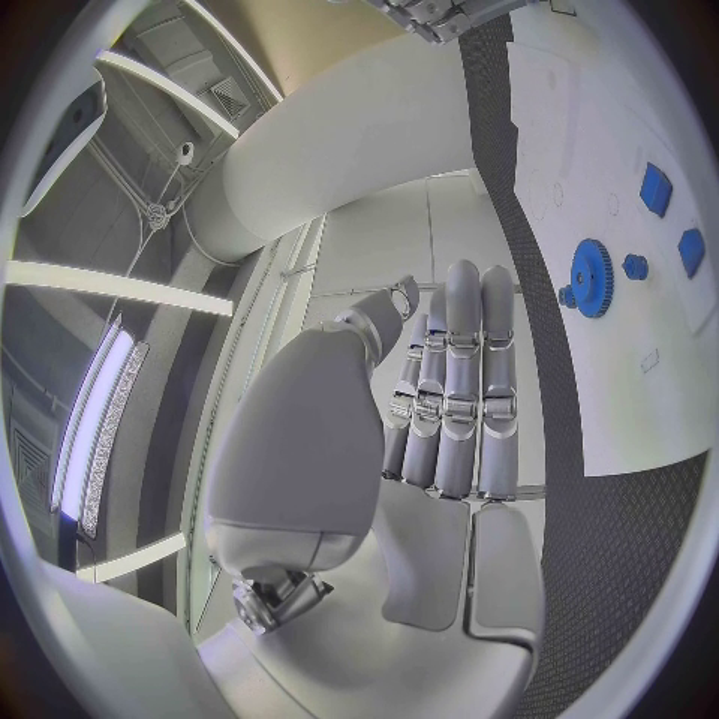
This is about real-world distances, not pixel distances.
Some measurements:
What's the straight distance from the point at (184, 279) over to the point at (534, 472)? Roughly is fine. Answer in a sentence.

The point at (184, 279) and the point at (534, 472) sit about 252 centimeters from each other.

What's the straight distance from the point at (253, 259) over to the point at (484, 153)? Roughly is fine. Answer in a sentence.

The point at (253, 259) and the point at (484, 153) sit about 186 centimeters from each other.

What's the straight distance from the point at (213, 445) over to the point at (468, 252)? Roughly is fine. Answer in a sentence.

The point at (213, 445) and the point at (468, 252) sit about 210 centimeters from each other.

How much distance separates the camera from the point at (184, 279)? Roughly is fine. Answer in a sentence.

The point at (184, 279) has a depth from the camera of 129 centimeters.

